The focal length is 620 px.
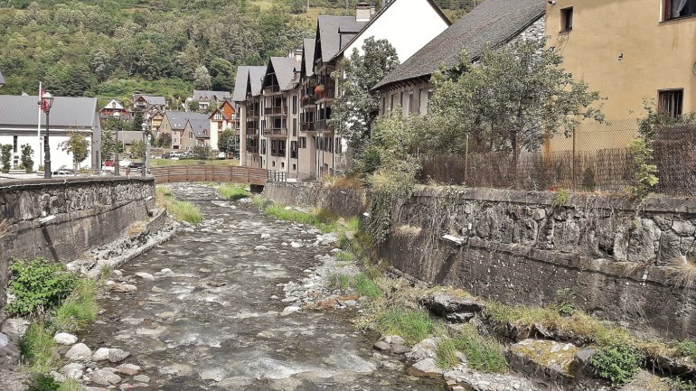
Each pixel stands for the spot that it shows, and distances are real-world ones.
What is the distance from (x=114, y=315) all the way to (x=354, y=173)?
18921 mm

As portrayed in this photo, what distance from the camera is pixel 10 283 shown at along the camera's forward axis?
13.7 metres

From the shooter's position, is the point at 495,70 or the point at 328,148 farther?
the point at 328,148

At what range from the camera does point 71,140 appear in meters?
47.4

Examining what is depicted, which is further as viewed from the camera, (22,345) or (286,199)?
(286,199)

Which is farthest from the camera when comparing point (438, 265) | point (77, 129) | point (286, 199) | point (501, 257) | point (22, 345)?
point (77, 129)

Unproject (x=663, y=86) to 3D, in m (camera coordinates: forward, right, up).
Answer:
(18.19, 9.01, 3.14)

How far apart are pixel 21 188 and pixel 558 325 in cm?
1301

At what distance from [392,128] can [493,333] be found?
1101cm

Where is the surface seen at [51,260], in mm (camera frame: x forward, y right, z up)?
(17244, -8369, -1841)

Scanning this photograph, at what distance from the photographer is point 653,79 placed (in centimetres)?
1850

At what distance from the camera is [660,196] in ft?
37.3

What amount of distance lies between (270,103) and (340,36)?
22697 millimetres

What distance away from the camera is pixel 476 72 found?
1830 centimetres

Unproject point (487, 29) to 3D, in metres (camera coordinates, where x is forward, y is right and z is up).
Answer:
(29.44, 6.55, 7.83)

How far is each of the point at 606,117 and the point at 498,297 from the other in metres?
8.52

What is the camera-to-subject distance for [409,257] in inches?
770

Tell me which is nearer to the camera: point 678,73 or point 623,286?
point 623,286

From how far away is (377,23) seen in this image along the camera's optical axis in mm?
38616

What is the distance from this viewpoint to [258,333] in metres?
14.7

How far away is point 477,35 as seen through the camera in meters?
29.4

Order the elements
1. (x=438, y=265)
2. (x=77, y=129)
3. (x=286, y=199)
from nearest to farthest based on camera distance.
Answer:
(x=438, y=265)
(x=286, y=199)
(x=77, y=129)

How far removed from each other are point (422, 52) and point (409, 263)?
18.6 m
